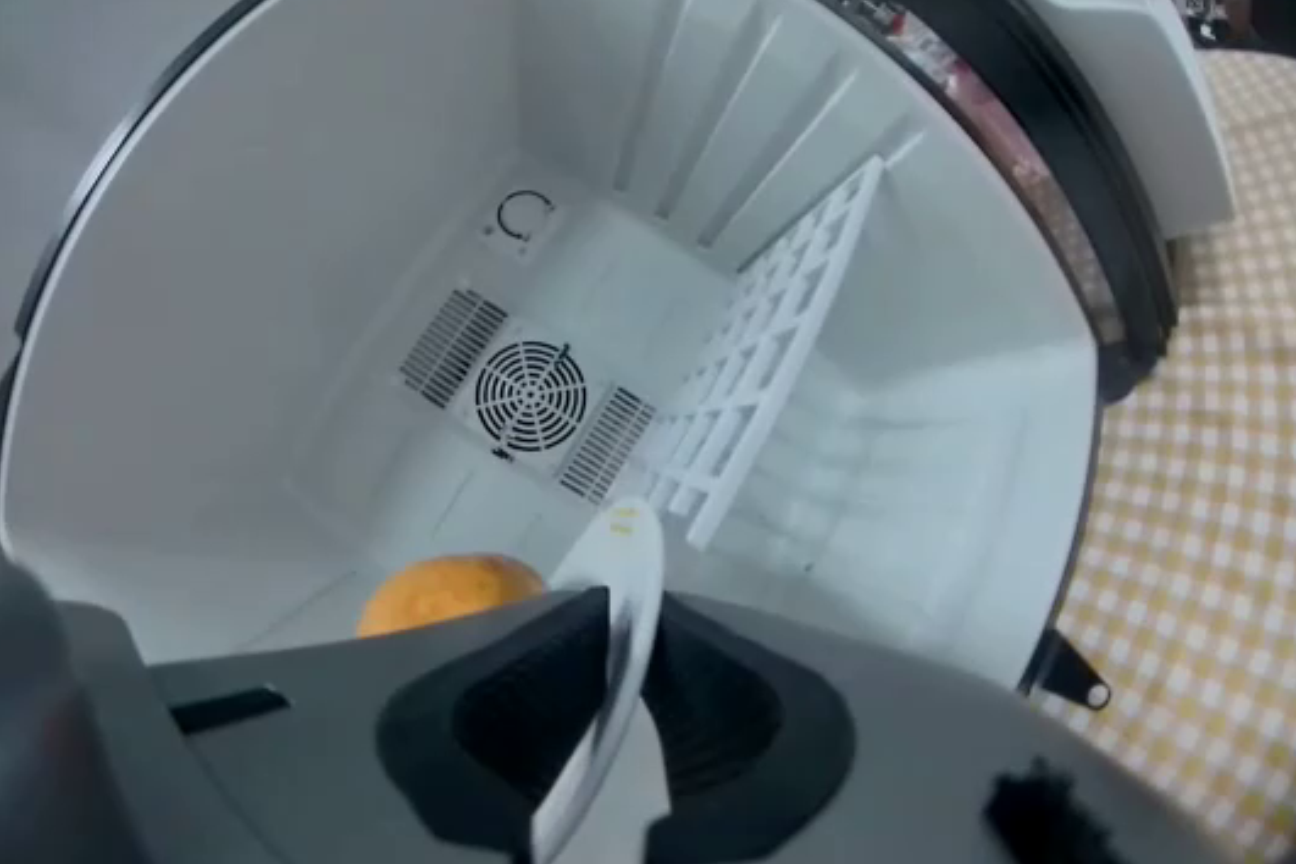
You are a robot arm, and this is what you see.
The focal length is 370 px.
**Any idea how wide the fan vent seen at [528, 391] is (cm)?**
Approx. 8.2 centimeters.

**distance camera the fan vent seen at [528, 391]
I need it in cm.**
Approx. 26.1 centimeters.

